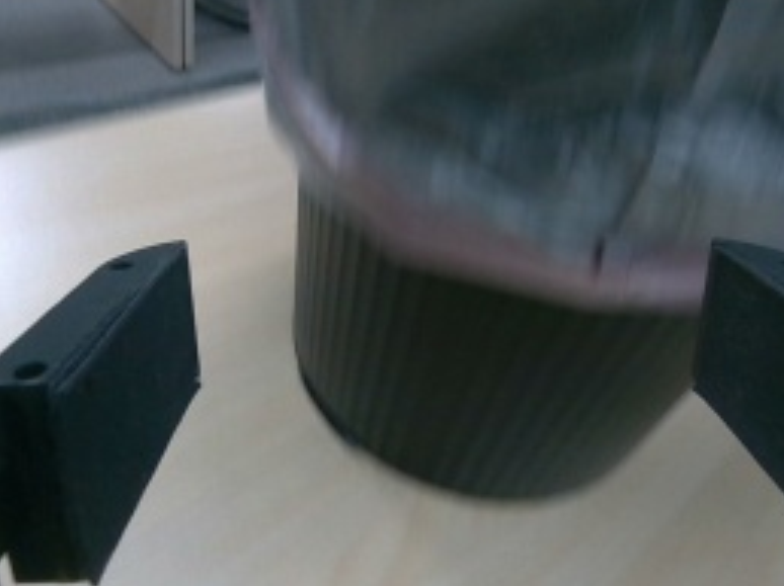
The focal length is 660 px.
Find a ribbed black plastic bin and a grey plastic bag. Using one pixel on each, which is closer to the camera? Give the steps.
Ribbed black plastic bin: at (499, 387), depth ≈ 23.4 cm
Grey plastic bag: at (615, 62), depth ≈ 14.7 cm
Comparison: 14.7 < 23.4
Closer to the camera: grey plastic bag
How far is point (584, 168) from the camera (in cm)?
16.6
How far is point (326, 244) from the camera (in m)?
0.251
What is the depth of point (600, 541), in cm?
28.8
